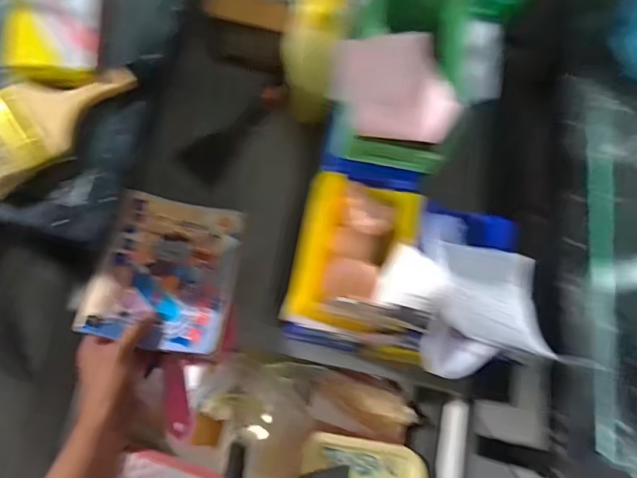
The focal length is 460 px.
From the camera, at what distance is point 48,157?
0.445 m

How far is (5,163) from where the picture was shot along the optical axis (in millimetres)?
418

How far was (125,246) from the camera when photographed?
0.555 m

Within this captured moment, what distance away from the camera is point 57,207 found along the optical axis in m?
0.438

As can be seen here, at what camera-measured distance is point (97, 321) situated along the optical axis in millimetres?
500

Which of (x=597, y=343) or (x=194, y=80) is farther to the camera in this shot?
(x=194, y=80)

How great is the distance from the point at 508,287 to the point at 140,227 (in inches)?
16.98

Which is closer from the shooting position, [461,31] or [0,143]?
[0,143]

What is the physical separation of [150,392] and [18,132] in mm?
308

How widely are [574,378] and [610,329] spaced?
5.7cm

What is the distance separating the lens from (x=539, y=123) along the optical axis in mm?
713

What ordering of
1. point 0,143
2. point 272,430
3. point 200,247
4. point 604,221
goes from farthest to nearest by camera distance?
point 272,430 > point 200,247 > point 604,221 > point 0,143

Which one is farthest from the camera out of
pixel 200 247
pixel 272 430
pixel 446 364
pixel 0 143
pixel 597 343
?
pixel 272 430

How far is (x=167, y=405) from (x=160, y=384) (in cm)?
2.9

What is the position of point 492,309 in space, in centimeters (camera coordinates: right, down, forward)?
(16.6, 7.0, 47.5)

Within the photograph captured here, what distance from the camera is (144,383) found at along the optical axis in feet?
1.617

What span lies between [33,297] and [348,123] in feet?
2.996

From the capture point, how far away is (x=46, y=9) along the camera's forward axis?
460mm

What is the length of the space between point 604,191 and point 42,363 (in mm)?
1200

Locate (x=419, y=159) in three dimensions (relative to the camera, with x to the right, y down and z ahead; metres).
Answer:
(0.099, -0.080, 0.490)

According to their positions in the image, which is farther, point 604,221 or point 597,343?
point 604,221

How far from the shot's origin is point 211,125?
2.416 feet

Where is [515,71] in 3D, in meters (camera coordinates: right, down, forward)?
(0.312, -0.270, 0.810)
